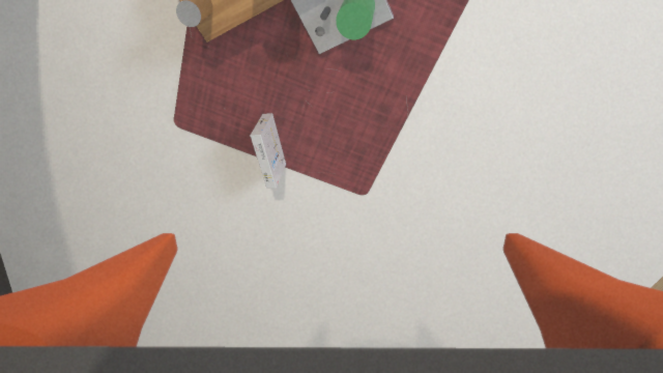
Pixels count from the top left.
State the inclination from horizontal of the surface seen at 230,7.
0°

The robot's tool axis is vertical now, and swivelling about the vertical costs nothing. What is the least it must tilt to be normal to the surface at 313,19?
0°

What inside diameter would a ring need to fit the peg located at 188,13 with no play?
23 mm

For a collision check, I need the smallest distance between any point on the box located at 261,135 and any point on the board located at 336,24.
97 mm

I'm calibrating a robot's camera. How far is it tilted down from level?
53°

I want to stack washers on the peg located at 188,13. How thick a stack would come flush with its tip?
31 mm

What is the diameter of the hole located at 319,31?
10 mm

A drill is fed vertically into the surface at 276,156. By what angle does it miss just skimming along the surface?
0°

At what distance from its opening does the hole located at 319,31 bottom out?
9 mm

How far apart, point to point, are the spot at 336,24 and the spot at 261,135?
140 mm

